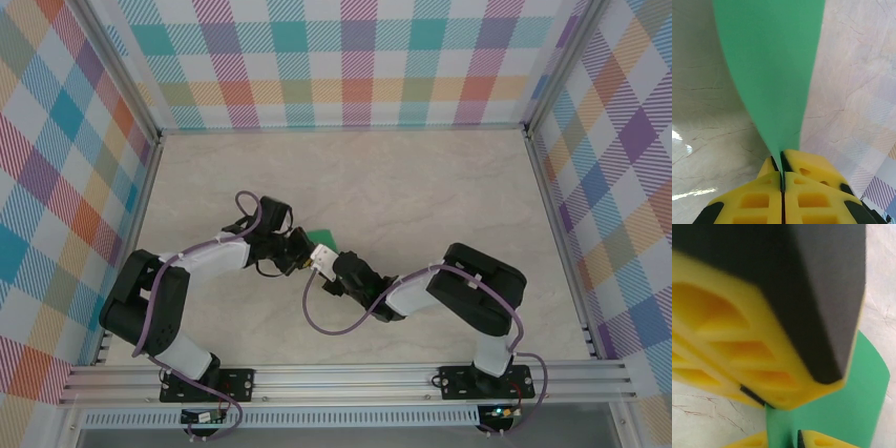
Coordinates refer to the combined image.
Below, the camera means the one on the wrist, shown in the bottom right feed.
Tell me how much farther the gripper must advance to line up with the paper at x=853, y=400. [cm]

5.3 cm.

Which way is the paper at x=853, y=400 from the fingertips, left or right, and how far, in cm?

4.0 cm right.

